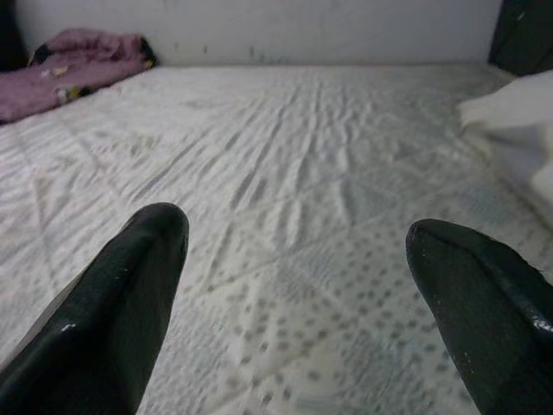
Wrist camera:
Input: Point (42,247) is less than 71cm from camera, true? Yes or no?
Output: yes
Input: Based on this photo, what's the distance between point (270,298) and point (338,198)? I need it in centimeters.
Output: 19.8cm
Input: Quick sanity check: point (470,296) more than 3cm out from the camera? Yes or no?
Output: yes
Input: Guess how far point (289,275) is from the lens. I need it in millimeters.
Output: 339mm
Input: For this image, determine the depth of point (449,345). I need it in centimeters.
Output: 8.2cm
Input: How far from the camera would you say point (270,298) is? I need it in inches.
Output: 12.3in
